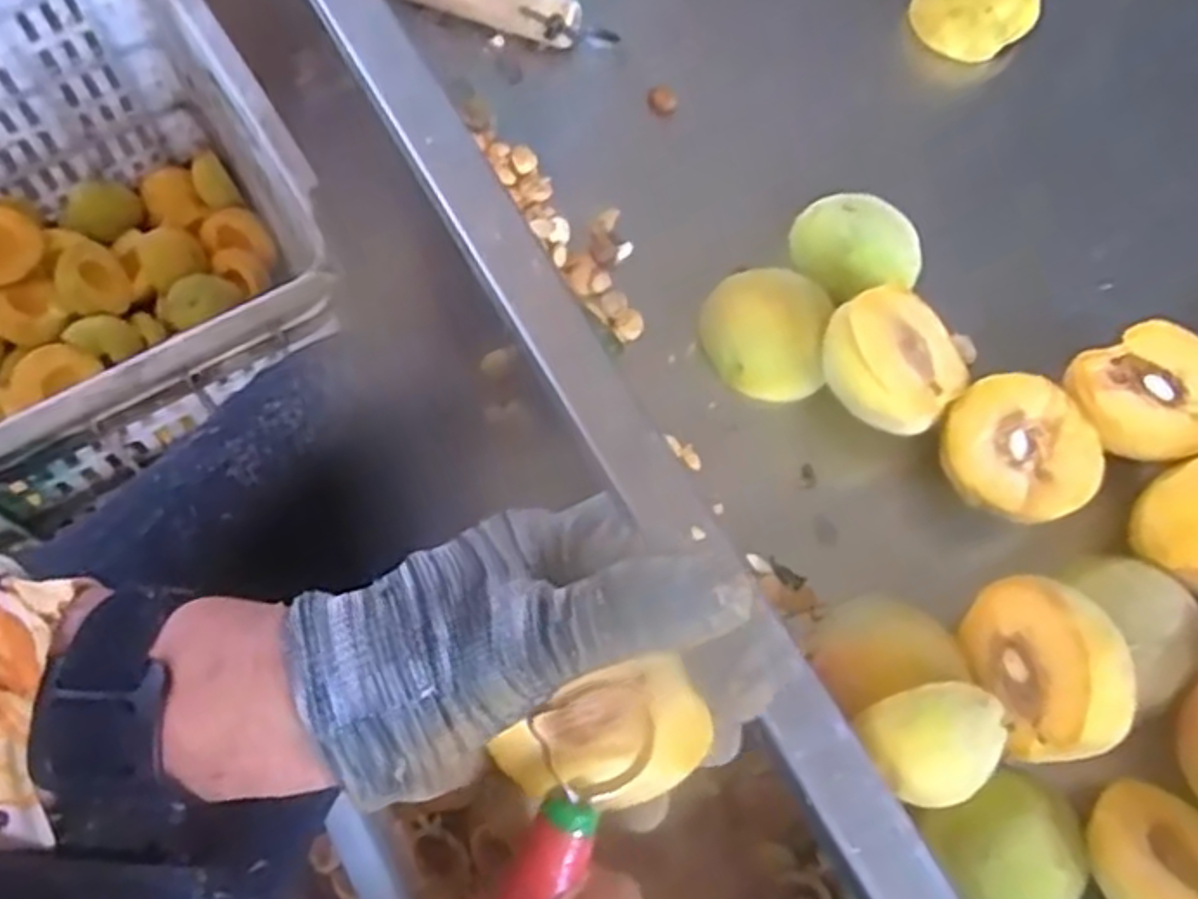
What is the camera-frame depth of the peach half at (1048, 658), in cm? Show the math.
Edges: (1037, 575), (1037, 765)
True size across the view ≈ 6.8 cm
Size in pixels = 765 - 575 = 190 px
Focal length ≈ 1010 px
Depth = focal length · true size / size in pixels = 1010 · 6.8 / 190 = 36.1 cm
